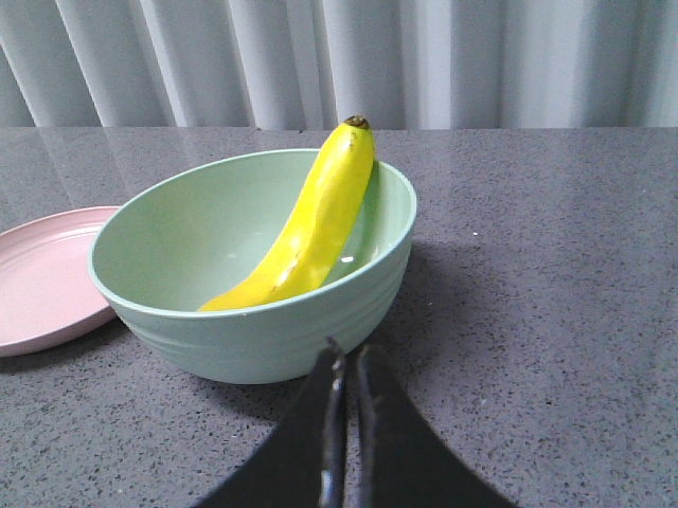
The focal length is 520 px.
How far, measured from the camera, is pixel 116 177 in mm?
662

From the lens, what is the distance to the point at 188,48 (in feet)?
2.447

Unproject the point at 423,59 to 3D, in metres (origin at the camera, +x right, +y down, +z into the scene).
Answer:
(0.101, -0.231, 0.655)

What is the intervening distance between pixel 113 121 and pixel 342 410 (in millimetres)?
878

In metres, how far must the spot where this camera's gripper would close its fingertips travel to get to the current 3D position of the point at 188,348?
0.167

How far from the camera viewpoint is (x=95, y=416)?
1.061ft

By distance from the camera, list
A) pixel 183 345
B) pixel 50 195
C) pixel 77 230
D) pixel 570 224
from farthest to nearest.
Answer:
pixel 50 195, pixel 77 230, pixel 570 224, pixel 183 345

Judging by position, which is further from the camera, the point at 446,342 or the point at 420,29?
the point at 420,29

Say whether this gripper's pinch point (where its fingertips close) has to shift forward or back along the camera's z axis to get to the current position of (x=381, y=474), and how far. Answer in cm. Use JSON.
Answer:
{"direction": "back", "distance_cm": 5.0}

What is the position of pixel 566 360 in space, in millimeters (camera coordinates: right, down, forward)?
(134, 71, 314)

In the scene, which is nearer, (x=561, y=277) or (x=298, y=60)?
(x=561, y=277)

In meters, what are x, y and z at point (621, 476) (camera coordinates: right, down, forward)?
(0.133, 0.112, 0.250)

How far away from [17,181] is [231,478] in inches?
29.87

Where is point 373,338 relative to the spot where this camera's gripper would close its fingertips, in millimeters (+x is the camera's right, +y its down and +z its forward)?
(20, 33, 234)

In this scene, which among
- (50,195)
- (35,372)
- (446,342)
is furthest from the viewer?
(50,195)

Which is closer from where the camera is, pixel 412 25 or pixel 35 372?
pixel 35 372

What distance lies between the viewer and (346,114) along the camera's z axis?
718 mm

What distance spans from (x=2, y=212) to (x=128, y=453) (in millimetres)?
450

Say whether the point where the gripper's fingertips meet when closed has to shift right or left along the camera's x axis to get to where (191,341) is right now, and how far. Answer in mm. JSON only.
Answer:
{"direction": "left", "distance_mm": 76}

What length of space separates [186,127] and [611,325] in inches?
26.31

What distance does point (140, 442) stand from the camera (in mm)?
301

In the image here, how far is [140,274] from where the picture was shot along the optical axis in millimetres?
353

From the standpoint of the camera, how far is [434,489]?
0.211 feet

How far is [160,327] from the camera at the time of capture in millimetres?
255

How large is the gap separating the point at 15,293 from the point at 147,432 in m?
0.229

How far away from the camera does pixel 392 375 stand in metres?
0.097

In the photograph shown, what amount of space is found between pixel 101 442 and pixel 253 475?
11.12 inches
